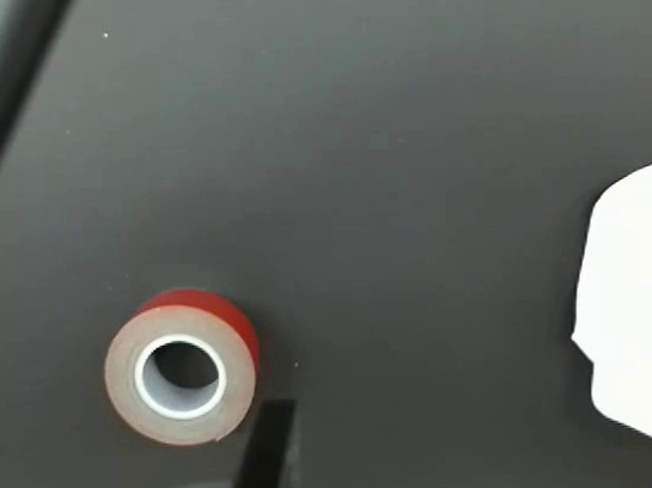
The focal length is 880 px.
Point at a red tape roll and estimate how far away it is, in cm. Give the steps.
Pixel: (181, 416)
Edge pixels: (181, 290), (181, 445)
Size in pixels = 445 - 290 = 155 px
Real size ≈ 5.6 cm
Depth = focal length · real size / size in pixels = 880 · 5.6 / 155 = 31.8 cm
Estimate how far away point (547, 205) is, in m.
0.321
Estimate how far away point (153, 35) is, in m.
0.296
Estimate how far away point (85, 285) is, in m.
0.321
